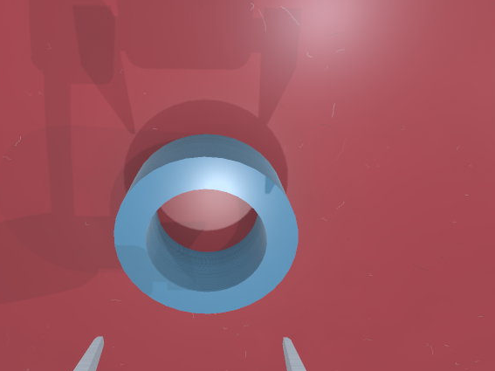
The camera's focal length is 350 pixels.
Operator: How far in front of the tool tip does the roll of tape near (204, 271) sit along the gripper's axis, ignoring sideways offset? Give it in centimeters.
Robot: About 10.0 cm
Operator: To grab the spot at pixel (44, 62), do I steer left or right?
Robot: Left
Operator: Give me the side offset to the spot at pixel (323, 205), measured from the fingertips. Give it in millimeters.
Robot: 90 mm right
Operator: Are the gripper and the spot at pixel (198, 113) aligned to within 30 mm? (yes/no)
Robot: No
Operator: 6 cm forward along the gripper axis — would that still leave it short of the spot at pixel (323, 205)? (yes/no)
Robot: Yes
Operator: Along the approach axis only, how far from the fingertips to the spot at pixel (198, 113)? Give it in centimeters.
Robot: About 12.6 cm
